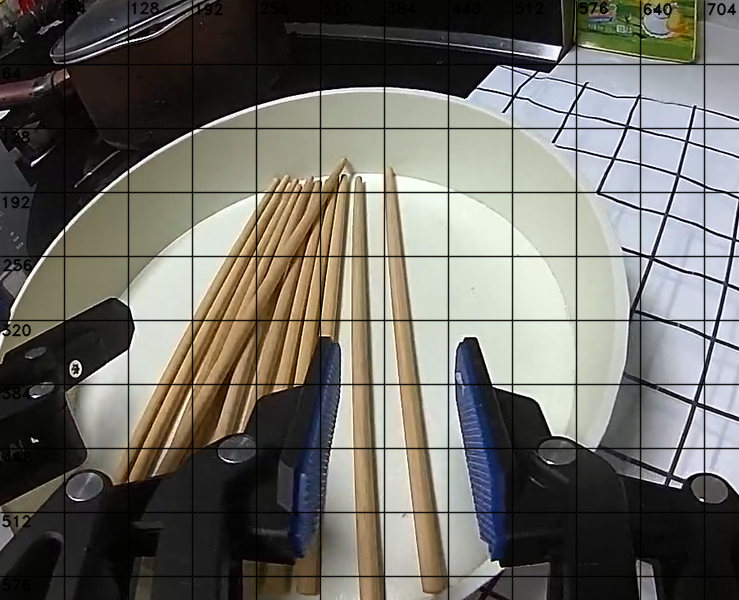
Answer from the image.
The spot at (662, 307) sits 23.2cm from the camera.
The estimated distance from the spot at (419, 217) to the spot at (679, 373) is 16.3cm.
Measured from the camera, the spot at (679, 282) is 23.8cm away.
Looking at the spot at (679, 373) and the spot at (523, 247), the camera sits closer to the spot at (679, 373).
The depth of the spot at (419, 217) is 27.9cm.
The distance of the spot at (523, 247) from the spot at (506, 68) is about 22.4cm.
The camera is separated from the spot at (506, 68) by 38.7cm.
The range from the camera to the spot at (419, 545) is 16.9cm.
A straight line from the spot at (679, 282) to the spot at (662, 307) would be 2.1cm long.
